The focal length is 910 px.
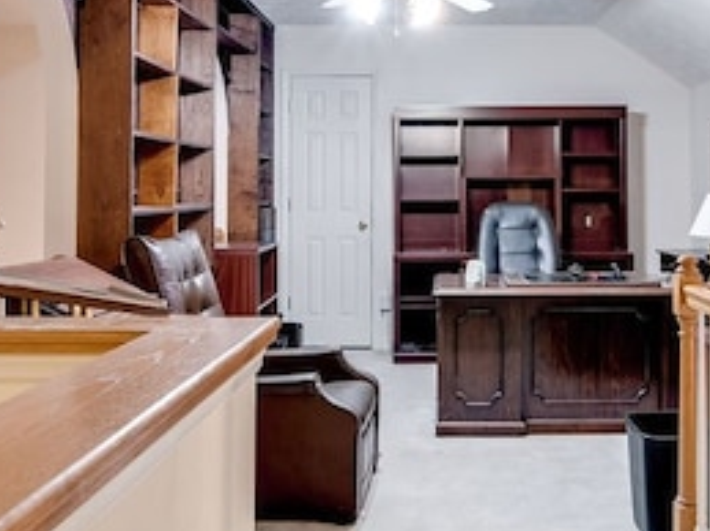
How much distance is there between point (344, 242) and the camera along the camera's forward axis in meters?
6.91

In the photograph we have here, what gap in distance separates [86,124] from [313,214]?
3.32m

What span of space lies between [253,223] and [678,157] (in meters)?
3.37

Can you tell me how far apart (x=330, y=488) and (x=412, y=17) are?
86.6 inches

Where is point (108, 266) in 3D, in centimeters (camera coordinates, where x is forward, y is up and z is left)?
(375, 1, 97)

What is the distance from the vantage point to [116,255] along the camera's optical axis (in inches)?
148

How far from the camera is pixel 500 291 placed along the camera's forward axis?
4.41m

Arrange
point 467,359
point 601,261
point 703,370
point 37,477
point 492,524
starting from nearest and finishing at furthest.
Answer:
1. point 37,477
2. point 703,370
3. point 492,524
4. point 467,359
5. point 601,261

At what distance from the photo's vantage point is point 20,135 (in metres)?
4.22

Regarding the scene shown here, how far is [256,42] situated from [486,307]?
2.73 m

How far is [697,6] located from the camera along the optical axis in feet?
16.6

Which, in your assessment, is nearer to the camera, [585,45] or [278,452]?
[278,452]

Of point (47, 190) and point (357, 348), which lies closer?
point (47, 190)

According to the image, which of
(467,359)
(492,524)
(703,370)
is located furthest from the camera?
(467,359)

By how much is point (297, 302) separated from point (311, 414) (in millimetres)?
3625

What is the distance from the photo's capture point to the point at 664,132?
686 centimetres

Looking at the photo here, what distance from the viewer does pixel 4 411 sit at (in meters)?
1.05

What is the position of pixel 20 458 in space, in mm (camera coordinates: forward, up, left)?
(893, -173, 304)

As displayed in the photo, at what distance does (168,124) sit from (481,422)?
6.86 ft

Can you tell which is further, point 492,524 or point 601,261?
point 601,261

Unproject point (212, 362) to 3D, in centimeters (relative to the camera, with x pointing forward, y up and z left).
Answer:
(132, -13, 20)

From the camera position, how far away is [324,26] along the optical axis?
22.1 feet

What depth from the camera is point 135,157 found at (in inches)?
162
